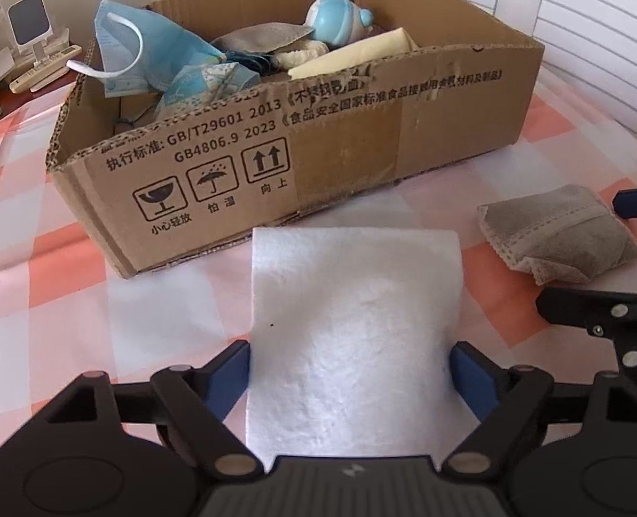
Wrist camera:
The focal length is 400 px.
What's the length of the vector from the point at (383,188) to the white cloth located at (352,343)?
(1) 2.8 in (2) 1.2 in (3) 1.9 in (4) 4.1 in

4

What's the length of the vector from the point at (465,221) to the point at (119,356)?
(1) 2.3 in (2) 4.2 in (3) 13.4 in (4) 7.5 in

4

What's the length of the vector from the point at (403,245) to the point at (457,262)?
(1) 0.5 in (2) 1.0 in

2

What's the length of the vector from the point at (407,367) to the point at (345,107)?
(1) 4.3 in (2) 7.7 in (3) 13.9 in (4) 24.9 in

1

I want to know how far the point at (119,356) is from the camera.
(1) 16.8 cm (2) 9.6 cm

1

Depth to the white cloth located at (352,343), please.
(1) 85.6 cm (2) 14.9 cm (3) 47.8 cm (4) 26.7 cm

2

